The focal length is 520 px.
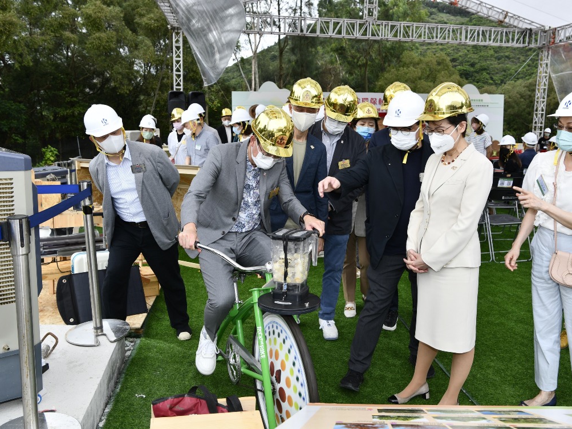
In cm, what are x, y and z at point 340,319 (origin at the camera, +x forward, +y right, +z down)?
(487, 51, 98)

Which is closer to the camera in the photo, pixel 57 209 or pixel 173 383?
pixel 57 209

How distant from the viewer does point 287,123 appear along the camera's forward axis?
9.24ft

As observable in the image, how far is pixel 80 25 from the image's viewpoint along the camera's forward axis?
24575 mm

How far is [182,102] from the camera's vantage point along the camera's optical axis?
1183 centimetres

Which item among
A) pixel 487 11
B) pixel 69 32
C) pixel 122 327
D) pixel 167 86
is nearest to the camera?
pixel 122 327

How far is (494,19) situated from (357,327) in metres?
18.2

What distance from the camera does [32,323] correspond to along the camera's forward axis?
2129mm

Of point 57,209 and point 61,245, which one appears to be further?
point 61,245

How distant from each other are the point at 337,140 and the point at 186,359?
2.06m

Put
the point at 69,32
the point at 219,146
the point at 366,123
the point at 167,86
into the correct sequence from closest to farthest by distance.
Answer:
the point at 219,146
the point at 366,123
the point at 69,32
the point at 167,86

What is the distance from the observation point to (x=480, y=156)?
2.83m

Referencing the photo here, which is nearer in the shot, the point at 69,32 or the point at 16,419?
the point at 16,419

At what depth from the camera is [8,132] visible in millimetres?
23822

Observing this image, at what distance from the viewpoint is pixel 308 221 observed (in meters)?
2.91

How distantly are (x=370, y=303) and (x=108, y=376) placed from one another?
1.73 metres

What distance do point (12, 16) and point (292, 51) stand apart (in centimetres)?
1672

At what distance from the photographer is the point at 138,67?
94.2 ft

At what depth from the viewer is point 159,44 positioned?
29.3m

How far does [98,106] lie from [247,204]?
1391mm

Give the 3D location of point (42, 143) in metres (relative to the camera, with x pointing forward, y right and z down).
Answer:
(26.08, -12.09, -3.53)

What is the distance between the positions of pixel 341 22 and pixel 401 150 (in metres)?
15.7

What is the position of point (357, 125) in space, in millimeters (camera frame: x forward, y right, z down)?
(5080, 699, -862)
